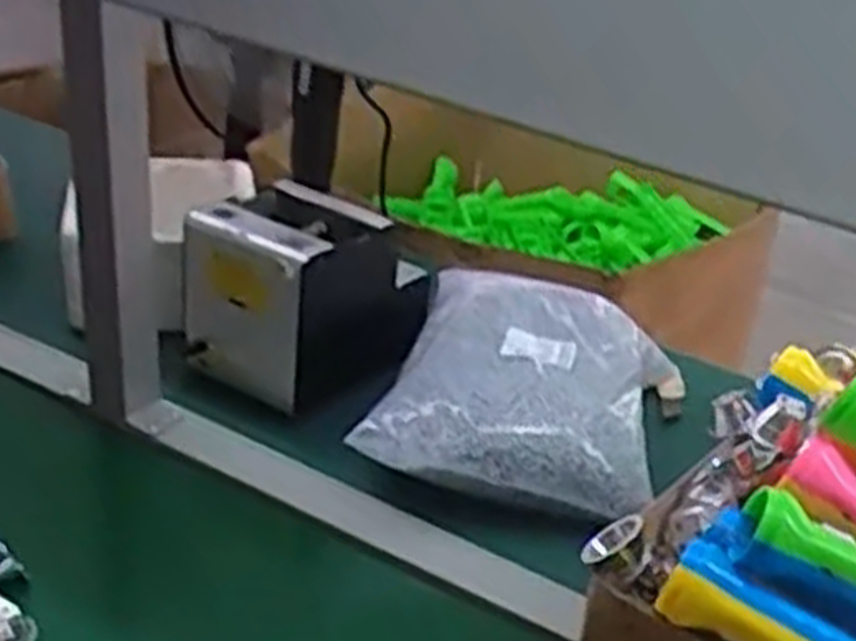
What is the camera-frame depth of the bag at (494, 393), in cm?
94.9
